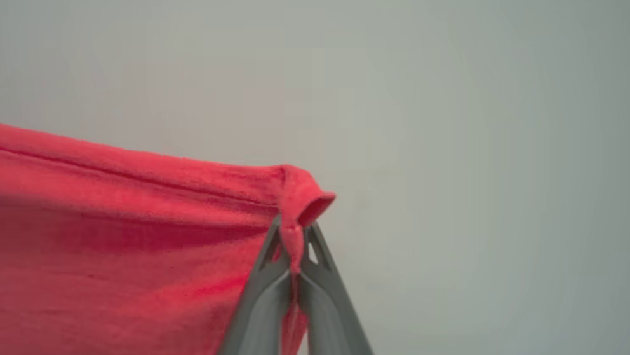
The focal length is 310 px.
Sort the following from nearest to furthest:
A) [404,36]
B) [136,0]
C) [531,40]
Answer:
1. [531,40]
2. [404,36]
3. [136,0]

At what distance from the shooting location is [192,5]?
30.2cm

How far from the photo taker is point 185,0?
0.985 feet

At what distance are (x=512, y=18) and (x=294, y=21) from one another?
175 mm

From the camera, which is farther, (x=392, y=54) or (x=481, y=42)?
(x=392, y=54)

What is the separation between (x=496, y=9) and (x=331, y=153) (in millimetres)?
170

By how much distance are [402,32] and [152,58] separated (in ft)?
0.811

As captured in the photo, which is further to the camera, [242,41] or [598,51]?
[242,41]

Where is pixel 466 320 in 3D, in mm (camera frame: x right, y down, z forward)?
(196, 186, 411)

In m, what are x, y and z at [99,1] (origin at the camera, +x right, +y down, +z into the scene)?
(-0.216, -0.177, 0.294)

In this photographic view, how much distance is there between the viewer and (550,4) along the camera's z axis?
0.211 meters

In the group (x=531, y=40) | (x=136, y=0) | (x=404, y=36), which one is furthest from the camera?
(x=136, y=0)

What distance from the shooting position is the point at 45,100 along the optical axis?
1.037ft

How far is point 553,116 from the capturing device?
249 millimetres

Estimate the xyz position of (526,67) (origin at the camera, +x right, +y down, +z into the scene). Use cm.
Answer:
(14.1, -7.3, 22.2)

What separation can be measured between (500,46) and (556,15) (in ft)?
0.115

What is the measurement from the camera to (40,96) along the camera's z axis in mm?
316

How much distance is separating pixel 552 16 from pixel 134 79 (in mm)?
363

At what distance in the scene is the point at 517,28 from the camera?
0.714 feet

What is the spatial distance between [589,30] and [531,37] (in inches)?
1.48

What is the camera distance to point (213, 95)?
1.071 ft

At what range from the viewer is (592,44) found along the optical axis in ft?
0.722

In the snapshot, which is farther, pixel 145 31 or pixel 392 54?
pixel 145 31
